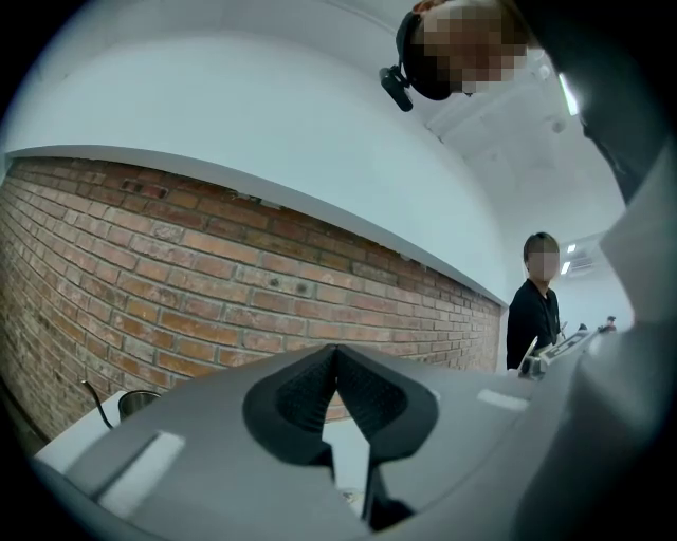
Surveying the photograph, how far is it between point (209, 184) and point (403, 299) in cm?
84.9

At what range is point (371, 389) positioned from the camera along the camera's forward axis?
0.230ft

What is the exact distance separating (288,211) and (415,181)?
1.944 ft

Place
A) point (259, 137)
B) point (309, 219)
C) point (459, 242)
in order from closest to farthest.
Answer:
point (259, 137) → point (309, 219) → point (459, 242)

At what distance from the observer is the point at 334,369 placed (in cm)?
10.0

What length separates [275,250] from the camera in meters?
0.460

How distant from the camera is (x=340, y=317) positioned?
51.6cm

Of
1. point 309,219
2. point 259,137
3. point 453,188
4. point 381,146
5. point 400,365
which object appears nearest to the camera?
point 400,365

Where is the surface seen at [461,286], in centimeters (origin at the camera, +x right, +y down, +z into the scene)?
(89.3, 12.6, 98.5)

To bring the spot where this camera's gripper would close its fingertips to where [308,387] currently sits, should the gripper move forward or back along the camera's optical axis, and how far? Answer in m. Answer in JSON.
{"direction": "back", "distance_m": 0.037}

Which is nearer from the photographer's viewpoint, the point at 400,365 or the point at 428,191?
the point at 400,365

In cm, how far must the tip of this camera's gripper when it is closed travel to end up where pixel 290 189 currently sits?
39.5

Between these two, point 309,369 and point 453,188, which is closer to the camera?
point 309,369

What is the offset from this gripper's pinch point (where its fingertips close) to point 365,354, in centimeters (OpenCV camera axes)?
(0.8, -0.2, -2.2)

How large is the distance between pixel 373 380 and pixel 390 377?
0.44 inches

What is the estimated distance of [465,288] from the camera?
1.019 meters

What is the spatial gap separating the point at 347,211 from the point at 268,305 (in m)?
0.349

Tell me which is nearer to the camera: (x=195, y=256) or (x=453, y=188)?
(x=195, y=256)

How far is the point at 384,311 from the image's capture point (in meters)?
0.608

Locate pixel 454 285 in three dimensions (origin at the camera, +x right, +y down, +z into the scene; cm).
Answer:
(77.4, 10.9, 92.7)

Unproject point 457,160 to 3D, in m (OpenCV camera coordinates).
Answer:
(1.247, -1.146, 1.243)

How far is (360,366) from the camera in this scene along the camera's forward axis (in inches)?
3.11

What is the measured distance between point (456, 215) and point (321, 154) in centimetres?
87.4

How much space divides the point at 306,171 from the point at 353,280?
1.248ft

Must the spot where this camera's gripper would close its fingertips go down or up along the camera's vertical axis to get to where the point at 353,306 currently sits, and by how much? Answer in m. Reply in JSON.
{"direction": "down", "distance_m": 0.077}

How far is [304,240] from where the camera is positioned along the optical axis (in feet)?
1.665

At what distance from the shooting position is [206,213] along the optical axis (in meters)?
0.382
